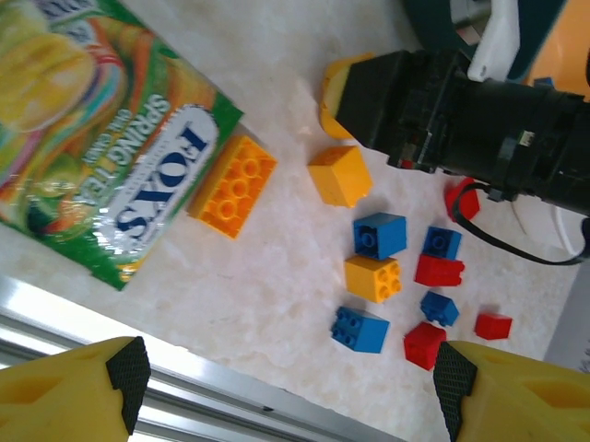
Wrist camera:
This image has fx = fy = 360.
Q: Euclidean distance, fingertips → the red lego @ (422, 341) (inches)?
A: 13.9
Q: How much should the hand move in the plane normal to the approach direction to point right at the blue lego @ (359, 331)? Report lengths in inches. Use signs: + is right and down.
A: [2.4, 6.1]
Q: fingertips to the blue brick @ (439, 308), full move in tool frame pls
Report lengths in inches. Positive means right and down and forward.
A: [6.5, 7.5, 10.0]
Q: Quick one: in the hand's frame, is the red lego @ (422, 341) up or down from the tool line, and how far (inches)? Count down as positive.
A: 8.7
